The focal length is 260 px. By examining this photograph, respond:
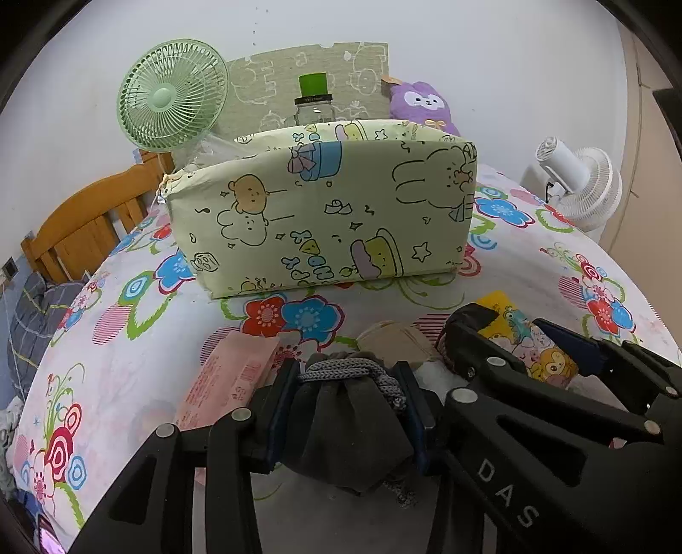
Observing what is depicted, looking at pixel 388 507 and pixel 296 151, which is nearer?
pixel 388 507

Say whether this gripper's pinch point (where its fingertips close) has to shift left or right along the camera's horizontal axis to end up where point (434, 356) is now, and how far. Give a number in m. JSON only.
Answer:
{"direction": "right", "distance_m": 0.047}

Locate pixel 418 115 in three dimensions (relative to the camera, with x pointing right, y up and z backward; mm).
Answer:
(150, 369, -419)

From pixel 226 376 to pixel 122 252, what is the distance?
345 mm

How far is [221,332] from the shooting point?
0.538ft

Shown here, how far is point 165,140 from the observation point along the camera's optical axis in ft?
1.017

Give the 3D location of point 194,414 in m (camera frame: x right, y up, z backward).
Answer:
(-0.078, -0.061, -0.111)

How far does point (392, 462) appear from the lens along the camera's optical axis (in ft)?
0.224

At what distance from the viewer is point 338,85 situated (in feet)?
1.498

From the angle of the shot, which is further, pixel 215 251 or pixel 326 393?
pixel 215 251

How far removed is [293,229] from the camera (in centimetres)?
14.9

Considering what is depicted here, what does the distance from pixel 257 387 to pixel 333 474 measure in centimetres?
6.8

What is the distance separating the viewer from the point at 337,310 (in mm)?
170

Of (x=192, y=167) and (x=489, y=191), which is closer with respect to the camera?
(x=192, y=167)

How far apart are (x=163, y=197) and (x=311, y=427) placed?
14.3 centimetres

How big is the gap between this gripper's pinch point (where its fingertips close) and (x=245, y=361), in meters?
0.054

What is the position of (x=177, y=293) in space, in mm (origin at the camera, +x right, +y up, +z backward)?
(-149, 4, -202)

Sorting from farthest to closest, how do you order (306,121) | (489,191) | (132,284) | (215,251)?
(306,121) → (489,191) → (132,284) → (215,251)

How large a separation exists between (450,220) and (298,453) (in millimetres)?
152

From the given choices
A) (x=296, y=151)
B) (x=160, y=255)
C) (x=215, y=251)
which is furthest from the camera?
(x=160, y=255)

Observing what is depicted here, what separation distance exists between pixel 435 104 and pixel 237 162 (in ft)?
1.695

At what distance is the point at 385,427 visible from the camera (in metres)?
0.077

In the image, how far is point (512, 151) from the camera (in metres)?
0.573

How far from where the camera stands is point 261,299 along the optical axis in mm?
183

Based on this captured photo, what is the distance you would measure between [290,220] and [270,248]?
0.023m

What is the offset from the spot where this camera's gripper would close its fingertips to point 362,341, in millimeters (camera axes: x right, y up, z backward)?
(11, 11, -13)

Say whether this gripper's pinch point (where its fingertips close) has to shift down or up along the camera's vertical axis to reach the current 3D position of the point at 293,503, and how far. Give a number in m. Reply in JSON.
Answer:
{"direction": "down", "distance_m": 0.055}
